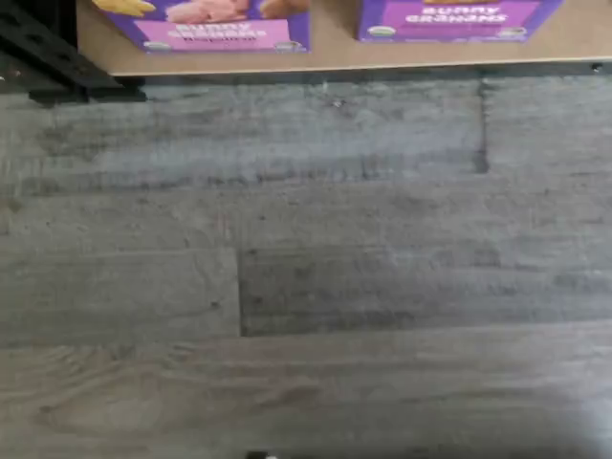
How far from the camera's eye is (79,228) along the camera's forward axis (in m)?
0.555

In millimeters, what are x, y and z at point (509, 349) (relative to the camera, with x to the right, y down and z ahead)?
(181, 102, 539)

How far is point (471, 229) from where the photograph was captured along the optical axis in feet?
1.779

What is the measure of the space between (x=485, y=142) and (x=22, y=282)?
0.459 metres

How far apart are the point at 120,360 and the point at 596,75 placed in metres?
0.521

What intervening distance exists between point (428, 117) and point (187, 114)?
0.230m

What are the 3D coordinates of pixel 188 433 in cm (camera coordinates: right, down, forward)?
(-11.9, 18.3, 54.8)

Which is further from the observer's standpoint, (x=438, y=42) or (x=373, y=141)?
(x=373, y=141)

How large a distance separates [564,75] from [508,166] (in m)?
0.100

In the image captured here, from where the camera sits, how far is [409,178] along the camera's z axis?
545 millimetres

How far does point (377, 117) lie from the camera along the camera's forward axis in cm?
54.8

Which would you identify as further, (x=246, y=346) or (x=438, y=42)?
(x=246, y=346)

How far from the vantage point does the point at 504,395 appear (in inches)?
21.18

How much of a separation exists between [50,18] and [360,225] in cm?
30.5

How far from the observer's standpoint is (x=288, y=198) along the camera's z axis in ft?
1.800

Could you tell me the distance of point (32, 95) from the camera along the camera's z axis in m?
0.533

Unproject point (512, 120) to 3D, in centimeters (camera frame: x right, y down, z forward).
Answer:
(18.5, -11.2, 54.3)

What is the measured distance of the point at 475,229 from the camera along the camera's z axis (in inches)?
21.34

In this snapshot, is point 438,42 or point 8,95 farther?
point 8,95

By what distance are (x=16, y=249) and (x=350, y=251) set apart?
1.049 ft

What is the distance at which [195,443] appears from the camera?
1.797ft
